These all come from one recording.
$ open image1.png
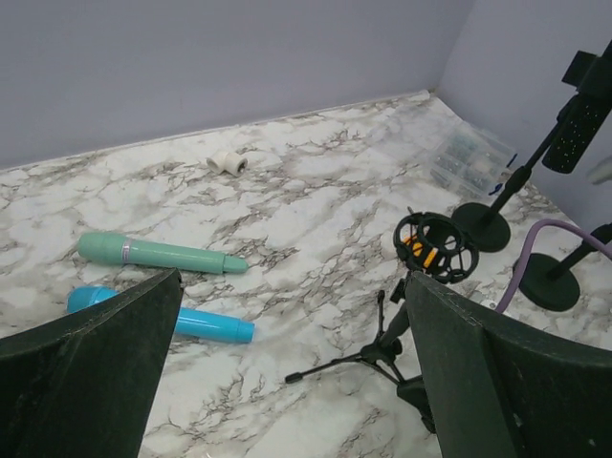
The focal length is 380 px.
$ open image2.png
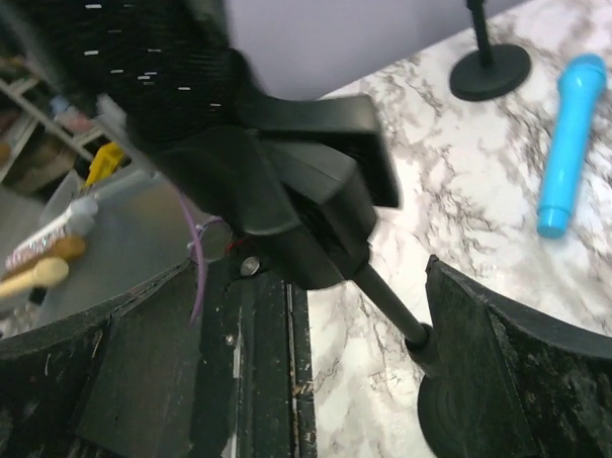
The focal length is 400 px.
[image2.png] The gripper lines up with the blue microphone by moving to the right.
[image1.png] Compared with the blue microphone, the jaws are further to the right in the image.
